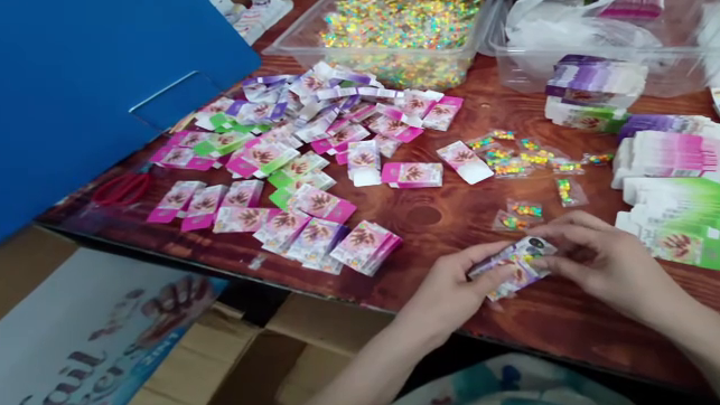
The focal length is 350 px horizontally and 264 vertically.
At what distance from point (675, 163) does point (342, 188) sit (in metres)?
0.42

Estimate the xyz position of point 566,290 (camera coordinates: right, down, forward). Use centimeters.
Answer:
(21.3, 11.9, 36.4)

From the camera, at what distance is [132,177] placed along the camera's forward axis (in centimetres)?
67.2

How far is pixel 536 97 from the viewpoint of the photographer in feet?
1.63

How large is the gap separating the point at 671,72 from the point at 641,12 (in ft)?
0.63

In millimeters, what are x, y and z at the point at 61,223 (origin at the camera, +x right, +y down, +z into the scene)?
(-435, 27, 663)

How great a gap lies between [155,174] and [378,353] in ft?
1.79

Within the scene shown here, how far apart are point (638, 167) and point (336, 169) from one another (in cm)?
40.0

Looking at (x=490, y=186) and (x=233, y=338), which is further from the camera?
(x=233, y=338)

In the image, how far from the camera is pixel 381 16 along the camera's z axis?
1.915 feet

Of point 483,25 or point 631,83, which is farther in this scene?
point 483,25

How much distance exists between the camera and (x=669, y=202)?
0.33 metres

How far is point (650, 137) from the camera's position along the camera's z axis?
0.35 m

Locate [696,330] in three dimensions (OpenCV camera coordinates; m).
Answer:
(0.240, 0.122, 0.244)

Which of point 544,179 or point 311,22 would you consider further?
point 311,22

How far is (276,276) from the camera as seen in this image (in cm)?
49.6

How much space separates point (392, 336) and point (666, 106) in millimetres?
542

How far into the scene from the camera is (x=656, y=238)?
34.4cm

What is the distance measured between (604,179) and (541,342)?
0.821 ft

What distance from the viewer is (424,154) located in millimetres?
510

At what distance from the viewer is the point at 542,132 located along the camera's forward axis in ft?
1.52

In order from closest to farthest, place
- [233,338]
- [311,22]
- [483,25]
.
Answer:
[483,25] → [311,22] → [233,338]

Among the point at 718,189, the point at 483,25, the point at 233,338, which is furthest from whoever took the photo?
the point at 233,338
